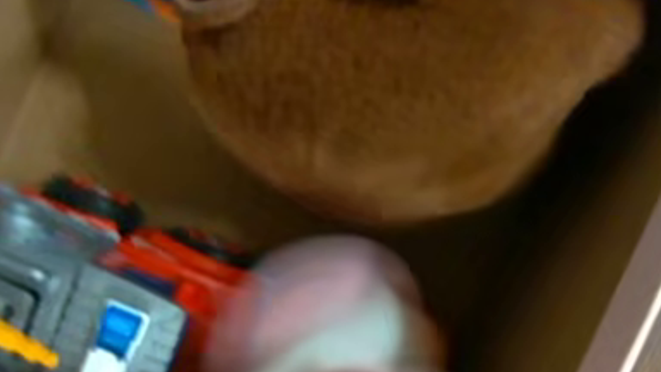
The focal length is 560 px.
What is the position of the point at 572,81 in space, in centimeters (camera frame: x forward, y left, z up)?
(13.7, -5.9, 2.5)

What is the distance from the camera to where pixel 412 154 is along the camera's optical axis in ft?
0.466

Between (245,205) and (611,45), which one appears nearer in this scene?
(611,45)

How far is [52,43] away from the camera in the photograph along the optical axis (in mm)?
209

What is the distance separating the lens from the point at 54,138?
20.7cm

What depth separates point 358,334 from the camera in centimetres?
14.2

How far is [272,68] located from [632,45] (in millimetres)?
89

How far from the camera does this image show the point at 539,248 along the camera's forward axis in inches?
6.81

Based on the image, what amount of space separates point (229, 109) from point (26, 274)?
65 millimetres

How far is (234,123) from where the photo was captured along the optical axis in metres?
0.151

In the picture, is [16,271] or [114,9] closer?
[16,271]

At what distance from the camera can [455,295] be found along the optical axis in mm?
203

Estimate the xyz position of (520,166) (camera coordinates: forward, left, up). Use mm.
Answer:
(147, -50, 5)

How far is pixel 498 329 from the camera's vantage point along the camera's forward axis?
0.172 meters

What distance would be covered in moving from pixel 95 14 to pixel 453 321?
6.81 inches

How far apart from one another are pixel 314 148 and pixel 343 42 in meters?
0.027

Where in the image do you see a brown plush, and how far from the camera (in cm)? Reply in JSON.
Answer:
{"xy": [377, 68], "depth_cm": 13.9}

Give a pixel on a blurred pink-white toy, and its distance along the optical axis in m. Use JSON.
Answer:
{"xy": [327, 350], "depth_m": 0.140}

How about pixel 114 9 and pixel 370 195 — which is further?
pixel 114 9
